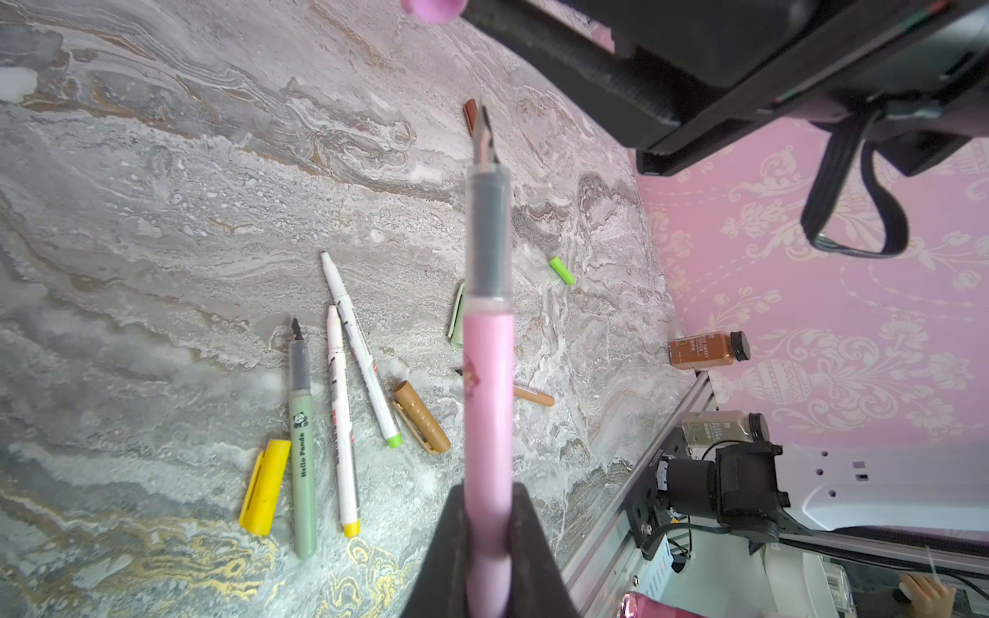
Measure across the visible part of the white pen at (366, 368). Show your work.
Actual size ~ 13.0 cm
Opposite edges: (324, 252), (396, 447)
Apparent size = sqrt((396 - 324)**2 + (447 - 252)**2) = 208 px
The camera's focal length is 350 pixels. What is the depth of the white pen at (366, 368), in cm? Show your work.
Depth = focal length * actual size / apparent size = 350 * 13.0 / 208 = 21.9 cm
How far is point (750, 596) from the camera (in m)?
0.597
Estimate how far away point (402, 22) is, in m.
0.333
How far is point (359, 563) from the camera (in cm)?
20.8
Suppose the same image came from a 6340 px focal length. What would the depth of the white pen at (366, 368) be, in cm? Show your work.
Depth = focal length * actual size / apparent size = 6340 * 13.0 / 208 = 396.2 cm
